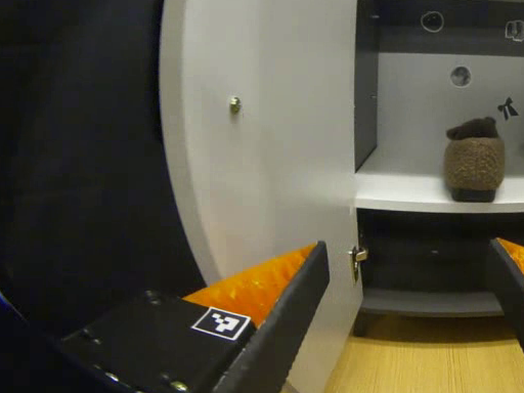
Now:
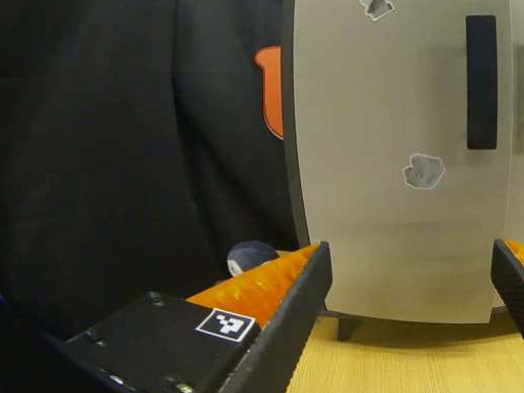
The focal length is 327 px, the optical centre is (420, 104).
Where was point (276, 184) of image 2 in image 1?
hidden
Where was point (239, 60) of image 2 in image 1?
hidden
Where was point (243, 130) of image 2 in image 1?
hidden
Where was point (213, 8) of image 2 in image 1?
out of view
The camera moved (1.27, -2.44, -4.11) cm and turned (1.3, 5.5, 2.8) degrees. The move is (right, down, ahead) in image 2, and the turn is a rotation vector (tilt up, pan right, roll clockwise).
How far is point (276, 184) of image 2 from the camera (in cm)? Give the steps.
Same point in image 1: hidden, so can't triangulate
Estimated depth ≈ 81.3 cm
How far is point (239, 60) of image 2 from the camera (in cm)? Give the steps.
Same point in image 1: hidden, so can't triangulate
Estimated depth ≈ 77.7 cm
